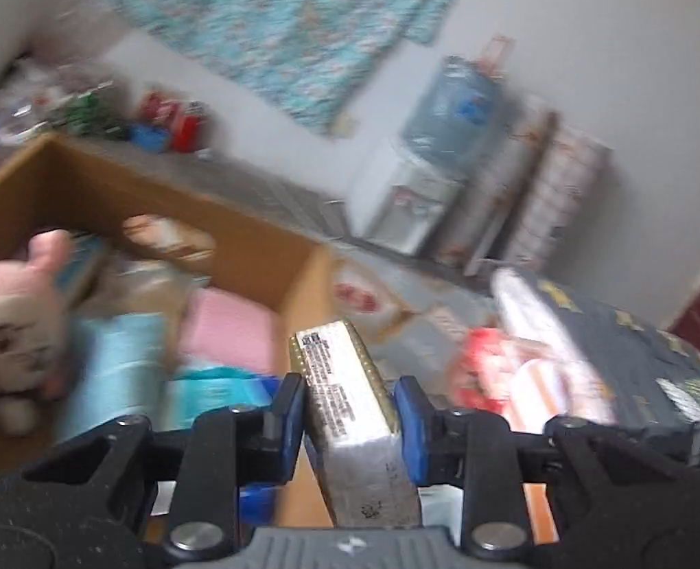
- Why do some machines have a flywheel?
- A flywheel stores rotational energy and helps keep the machine's speed steady.
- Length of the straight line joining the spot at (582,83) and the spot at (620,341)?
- 1.43 m
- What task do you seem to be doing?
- Moving a packet into or out of a cardboard box
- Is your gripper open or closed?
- Closed around a packet
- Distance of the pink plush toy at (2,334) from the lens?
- 0.26 m
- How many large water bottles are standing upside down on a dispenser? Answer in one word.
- One
